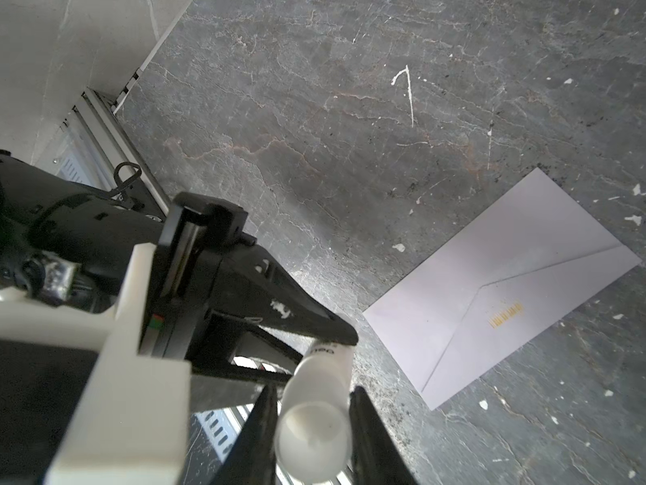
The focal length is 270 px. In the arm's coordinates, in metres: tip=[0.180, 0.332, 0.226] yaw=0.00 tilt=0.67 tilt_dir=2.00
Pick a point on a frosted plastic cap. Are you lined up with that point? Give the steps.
Frosted plastic cap: pixel (312, 428)
Where the gripper would land if lowered vertically: (312, 397)
Gap right in the picture ≈ 0.006 m
Gap up in the picture ≈ -0.001 m
Picture right, in the arm's axes = (cos(yaw), sin(yaw)) = (cos(0.00), sin(0.00)) = (1.000, 0.000)
Picture up, in the arm's axes = (-sin(yaw), cos(yaw)) = (0.000, 1.000)
Move = gap right * picture right + gap up * picture up = 0.006 * (1.000, 0.000) + (-0.001) * (0.000, 1.000) = (0.006, -0.001) m
Target = tip + move = (0.180, 0.332) + (0.006, -0.001) = (0.186, 0.331) m
Distance to move = sqrt(0.006^2 + (-0.001)^2) = 0.006 m
Lined up (within 0.02 m)? 0.006 < 0.02, so yes
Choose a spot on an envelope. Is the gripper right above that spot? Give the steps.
Envelope: pixel (530, 260)
Where the gripper would land if lowered vertically: (312, 397)
Gap right in the picture ≈ 0.148 m
Gap up in the picture ≈ 0.055 m
Picture right, in the arm's axes = (cos(yaw), sin(yaw)) = (cos(0.00), sin(0.00)) = (1.000, 0.000)
Picture up, in the arm's axes = (-sin(yaw), cos(yaw)) = (0.000, 1.000)
Move = gap right * picture right + gap up * picture up = 0.148 * (1.000, 0.000) + 0.055 * (0.000, 1.000) = (0.148, 0.055) m
Target = tip + move = (0.180, 0.332) + (0.148, 0.055) = (0.328, 0.387) m
Distance to move = sqrt(0.148^2 + 0.055^2) = 0.158 m
Lined up (within 0.02 m)? 0.158 >= 0.02, so no
